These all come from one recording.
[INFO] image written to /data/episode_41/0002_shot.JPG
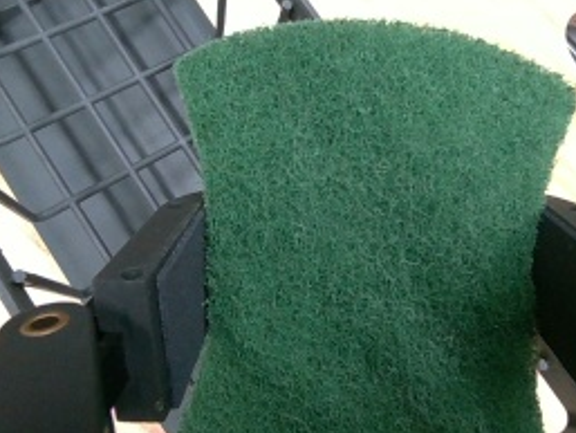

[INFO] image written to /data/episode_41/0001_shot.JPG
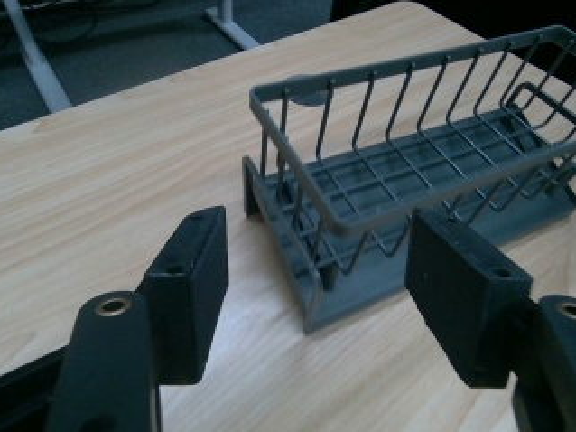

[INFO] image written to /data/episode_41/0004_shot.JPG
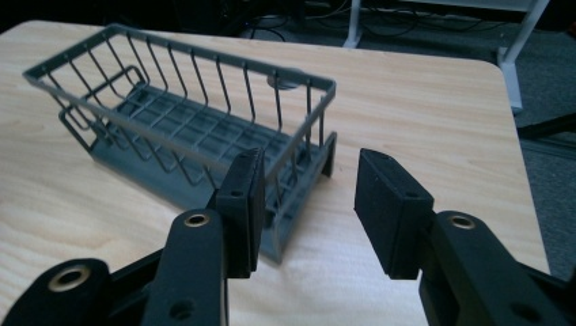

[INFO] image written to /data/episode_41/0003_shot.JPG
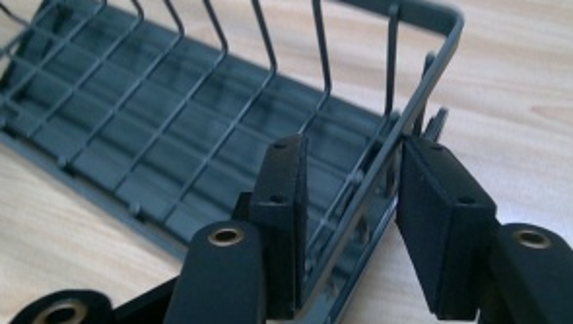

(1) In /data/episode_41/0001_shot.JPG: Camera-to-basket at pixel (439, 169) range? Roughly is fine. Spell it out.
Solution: Two hundred ninety-five millimetres.
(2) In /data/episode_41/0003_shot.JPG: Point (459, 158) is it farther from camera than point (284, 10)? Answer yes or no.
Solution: No.
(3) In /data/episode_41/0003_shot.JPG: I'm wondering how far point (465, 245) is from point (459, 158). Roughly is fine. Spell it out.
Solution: One hundred thirty-eight millimetres.
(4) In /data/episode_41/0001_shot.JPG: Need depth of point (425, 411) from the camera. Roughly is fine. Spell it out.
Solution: Two hundred six millimetres.
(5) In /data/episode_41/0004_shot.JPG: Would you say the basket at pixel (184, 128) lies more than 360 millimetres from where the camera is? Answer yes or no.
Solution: No.
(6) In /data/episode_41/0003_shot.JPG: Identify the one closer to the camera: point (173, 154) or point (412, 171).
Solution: Point (412, 171).
